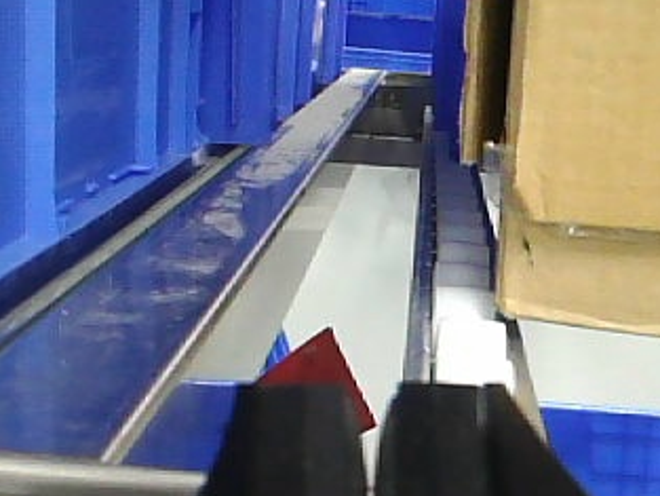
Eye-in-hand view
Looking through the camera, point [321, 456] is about 99 mm away.
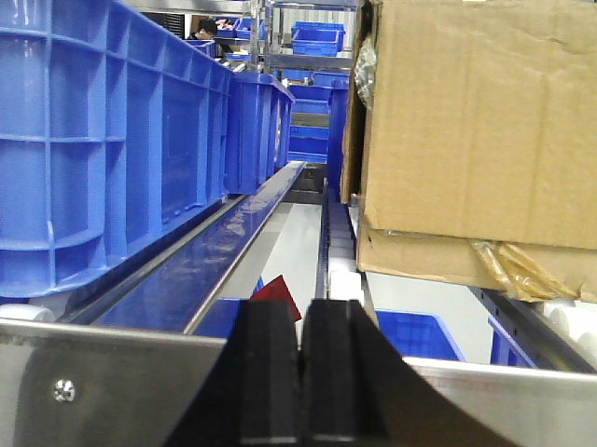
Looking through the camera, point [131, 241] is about 328 mm away.
